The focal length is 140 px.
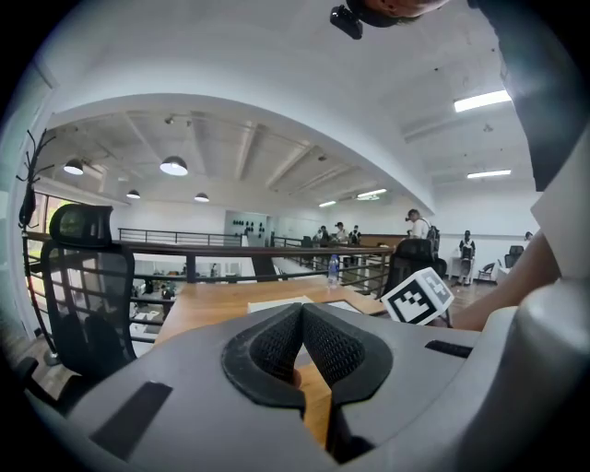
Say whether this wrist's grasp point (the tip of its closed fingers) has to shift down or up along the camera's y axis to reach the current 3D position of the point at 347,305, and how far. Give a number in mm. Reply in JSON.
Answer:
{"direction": "down", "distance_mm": 316}

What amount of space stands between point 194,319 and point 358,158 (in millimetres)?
2107

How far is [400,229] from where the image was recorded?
4491 mm

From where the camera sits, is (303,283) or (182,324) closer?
(182,324)

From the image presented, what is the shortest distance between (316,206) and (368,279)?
16.108 ft

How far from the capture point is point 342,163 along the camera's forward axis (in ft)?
13.214

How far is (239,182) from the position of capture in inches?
221.90

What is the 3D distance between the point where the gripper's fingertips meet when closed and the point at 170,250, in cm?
104.7

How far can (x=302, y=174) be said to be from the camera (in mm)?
5062

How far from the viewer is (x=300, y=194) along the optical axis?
6299 mm

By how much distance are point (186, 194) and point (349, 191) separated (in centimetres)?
674.8

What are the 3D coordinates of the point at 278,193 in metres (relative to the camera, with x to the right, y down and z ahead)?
(-0.851, -1.943, 6.331)

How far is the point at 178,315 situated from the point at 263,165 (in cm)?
528.3

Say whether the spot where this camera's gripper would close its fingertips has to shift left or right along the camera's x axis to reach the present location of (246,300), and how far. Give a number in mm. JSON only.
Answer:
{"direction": "left", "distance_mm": 259}

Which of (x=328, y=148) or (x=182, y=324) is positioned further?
(x=328, y=148)

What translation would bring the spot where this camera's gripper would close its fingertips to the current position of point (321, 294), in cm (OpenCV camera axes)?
(14.0, 31.4, 69.4)

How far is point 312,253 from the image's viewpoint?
124.4 centimetres

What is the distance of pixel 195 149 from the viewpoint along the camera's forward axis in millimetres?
3159

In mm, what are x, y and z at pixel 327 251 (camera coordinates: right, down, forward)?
(299, 163, 1333)

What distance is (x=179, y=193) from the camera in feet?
15.010

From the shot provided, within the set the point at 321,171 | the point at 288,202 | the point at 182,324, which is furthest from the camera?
the point at 288,202

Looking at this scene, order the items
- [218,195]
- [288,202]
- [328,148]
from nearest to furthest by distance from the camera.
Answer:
[328,148] → [218,195] → [288,202]

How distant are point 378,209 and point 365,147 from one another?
443.8 cm

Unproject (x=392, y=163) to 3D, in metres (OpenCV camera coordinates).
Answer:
(1.615, -1.207, 1.943)

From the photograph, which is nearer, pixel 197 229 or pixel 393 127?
pixel 393 127

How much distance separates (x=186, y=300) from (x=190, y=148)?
15.979 feet

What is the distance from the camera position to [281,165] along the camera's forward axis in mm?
4742
